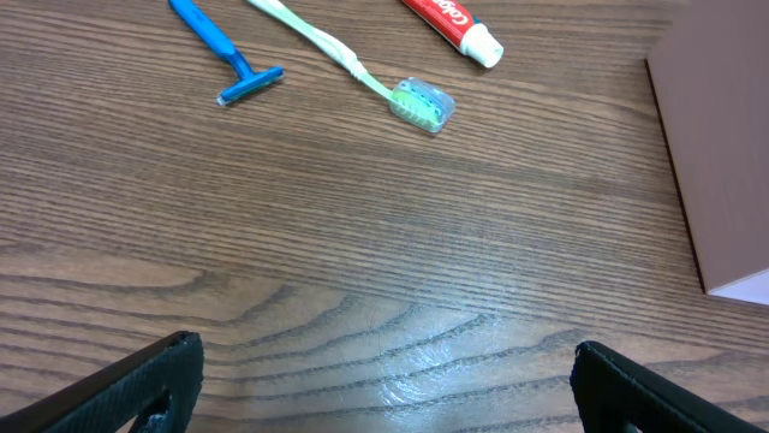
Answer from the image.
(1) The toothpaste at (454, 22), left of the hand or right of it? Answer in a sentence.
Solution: To grasp the toothpaste at (454, 22), the jaws have to slide right.
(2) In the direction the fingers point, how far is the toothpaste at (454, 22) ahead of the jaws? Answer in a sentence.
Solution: Looking down the gripper's axis, the fingertips are behind the toothpaste at (454, 22) by 8.7 in.
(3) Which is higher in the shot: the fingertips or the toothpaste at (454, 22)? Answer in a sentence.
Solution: In the shot, the toothpaste at (454, 22) appears higher than the fingertips.
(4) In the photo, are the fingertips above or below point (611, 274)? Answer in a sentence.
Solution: The fingertips appear below point (611, 274) in the photo.
